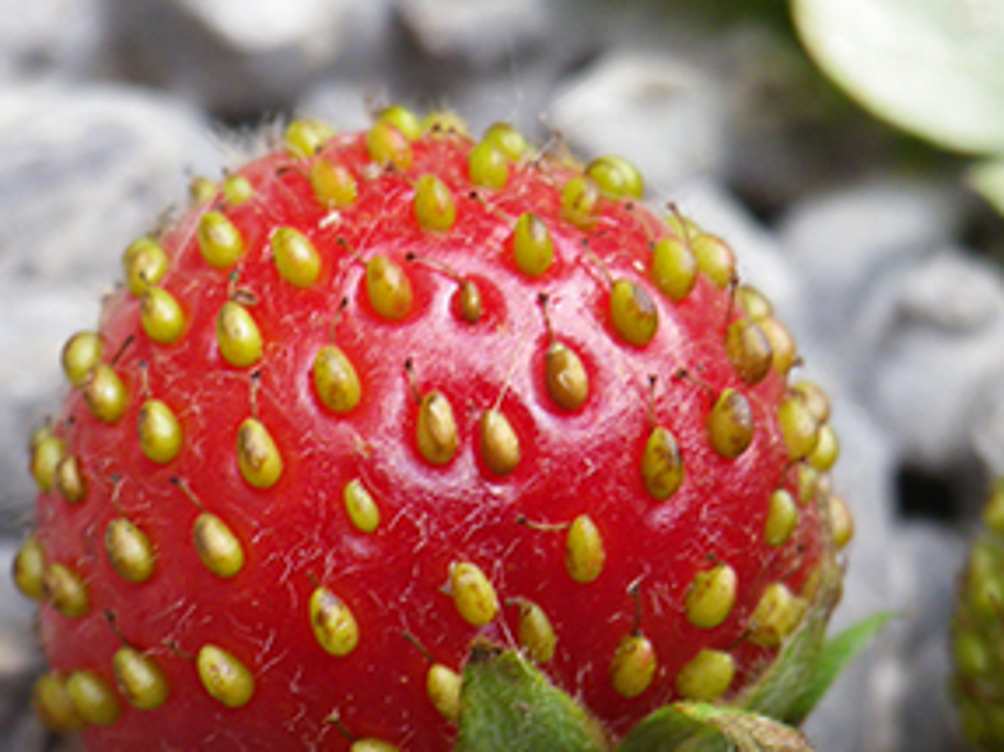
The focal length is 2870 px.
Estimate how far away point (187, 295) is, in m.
0.046
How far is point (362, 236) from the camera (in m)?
0.045
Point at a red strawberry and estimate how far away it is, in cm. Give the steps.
Position in the image: (411, 484)
Opposite edges: (47, 652), (781, 330)
Apparent size = √((781 - 47)² + (652 - 330)²) = 802 px
True size ≈ 1.2 cm
Depth = focal length · true size / apparent size = 2870 · 1.2 / 802 = 4.3 cm
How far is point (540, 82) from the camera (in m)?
0.064
